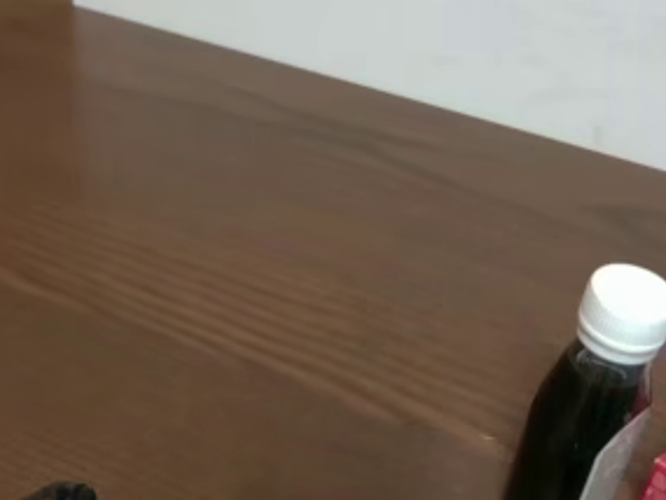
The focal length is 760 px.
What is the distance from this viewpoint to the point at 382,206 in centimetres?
48.8

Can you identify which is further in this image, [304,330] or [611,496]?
[304,330]

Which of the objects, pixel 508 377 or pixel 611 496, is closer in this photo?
pixel 611 496

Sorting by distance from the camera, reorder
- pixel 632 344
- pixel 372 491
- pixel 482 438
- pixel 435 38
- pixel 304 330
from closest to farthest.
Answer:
pixel 632 344 < pixel 372 491 < pixel 482 438 < pixel 304 330 < pixel 435 38

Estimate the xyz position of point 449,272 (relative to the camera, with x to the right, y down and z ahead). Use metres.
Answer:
(0.068, 0.013, 0.433)

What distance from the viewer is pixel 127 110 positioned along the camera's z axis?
0.571 meters

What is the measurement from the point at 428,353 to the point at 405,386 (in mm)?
27

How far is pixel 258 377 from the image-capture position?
0.353 metres

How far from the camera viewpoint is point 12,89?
1.910 ft

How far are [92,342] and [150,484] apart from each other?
0.090 m

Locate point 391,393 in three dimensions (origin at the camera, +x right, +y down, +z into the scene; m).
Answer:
(0.028, 0.066, 0.349)

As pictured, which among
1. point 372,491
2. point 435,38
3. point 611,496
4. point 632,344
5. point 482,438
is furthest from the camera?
point 435,38

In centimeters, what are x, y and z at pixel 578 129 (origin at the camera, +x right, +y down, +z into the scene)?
(19.6, -9.6, 58.4)

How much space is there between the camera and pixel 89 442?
0.317 meters

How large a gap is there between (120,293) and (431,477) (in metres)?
0.183

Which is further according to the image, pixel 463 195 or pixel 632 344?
pixel 463 195

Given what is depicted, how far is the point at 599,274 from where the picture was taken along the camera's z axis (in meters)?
0.239

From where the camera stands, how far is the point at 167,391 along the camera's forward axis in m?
0.342

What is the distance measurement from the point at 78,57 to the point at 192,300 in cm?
33.3

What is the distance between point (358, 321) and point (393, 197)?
0.134 metres

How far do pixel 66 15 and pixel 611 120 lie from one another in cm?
49.1

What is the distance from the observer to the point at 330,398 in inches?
13.58

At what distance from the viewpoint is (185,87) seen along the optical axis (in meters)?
0.613
